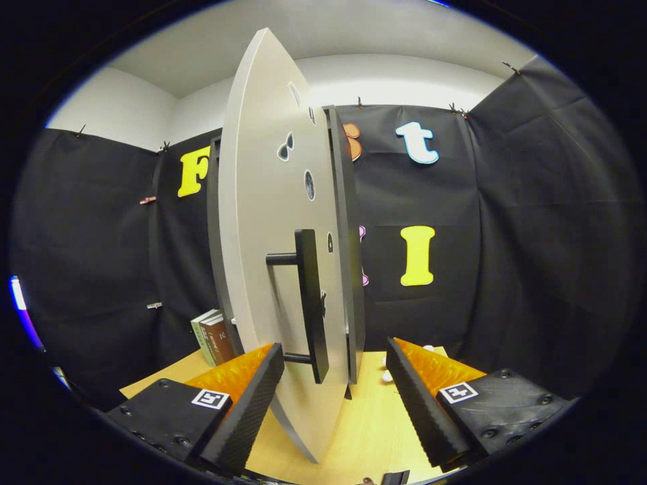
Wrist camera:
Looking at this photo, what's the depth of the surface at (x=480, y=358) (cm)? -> 82.9
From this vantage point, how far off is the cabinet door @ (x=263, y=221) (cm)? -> 16.9
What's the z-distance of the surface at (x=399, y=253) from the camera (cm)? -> 96.4
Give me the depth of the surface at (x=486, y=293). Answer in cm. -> 86.2
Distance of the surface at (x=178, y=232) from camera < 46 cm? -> No
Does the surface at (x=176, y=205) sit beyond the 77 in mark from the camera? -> No
